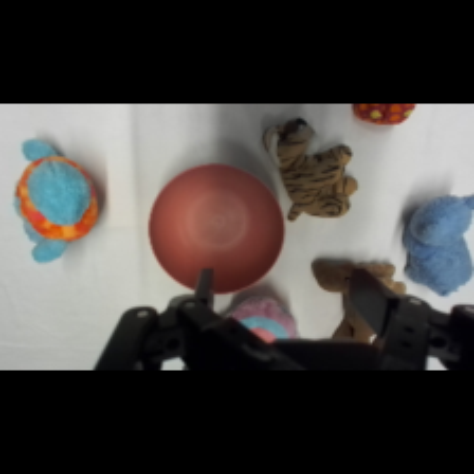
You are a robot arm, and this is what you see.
### With the least rotation, the arm should get the orange-and-blue round toy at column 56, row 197 off the edge of the image. Should the camera yaw left or right?
Right.

### Would moving the orange-and-blue round toy a bit to the left, as the camera sees it, bring it sideways closer to the striped tiger plush at column 316, row 185?
No.

### To slide the striped tiger plush at column 316, row 185 toward the centre of the photo, which side of it should I push, left or right?
Right.

